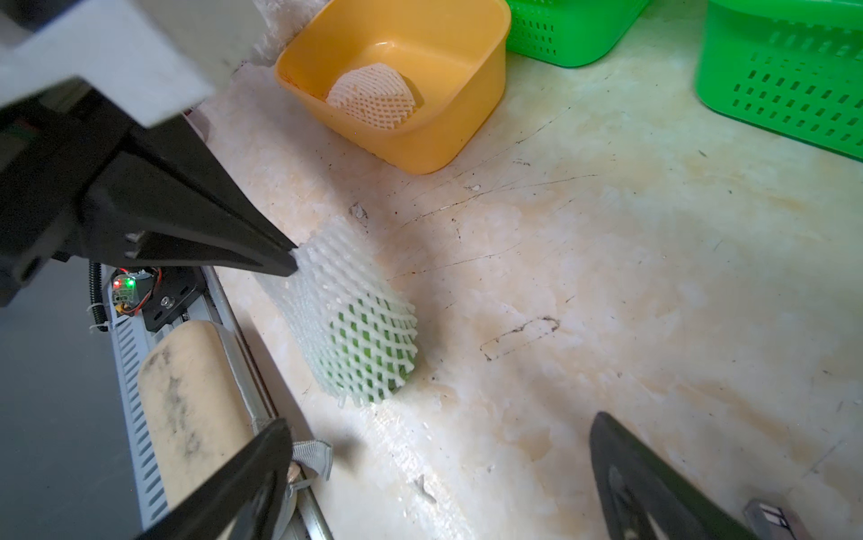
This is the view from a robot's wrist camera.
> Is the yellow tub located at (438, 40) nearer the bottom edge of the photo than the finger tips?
no
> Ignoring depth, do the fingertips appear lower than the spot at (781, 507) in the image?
no
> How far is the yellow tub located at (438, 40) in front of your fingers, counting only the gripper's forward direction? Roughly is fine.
14in
